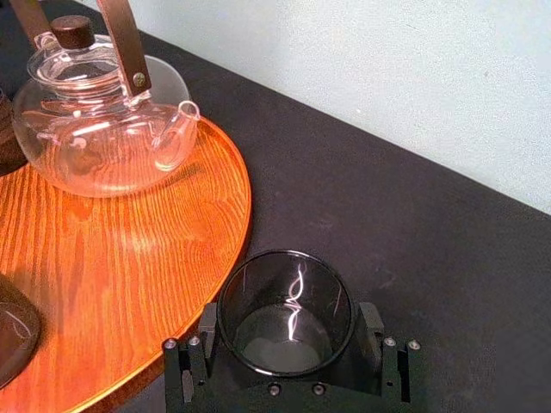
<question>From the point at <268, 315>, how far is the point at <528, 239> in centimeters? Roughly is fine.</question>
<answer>22 cm</answer>
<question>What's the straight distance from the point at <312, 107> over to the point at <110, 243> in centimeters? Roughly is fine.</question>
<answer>27 cm</answer>
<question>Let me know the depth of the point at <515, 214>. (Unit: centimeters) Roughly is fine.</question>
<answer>29 cm</answer>
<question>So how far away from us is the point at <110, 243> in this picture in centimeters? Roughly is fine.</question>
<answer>26 cm</answer>
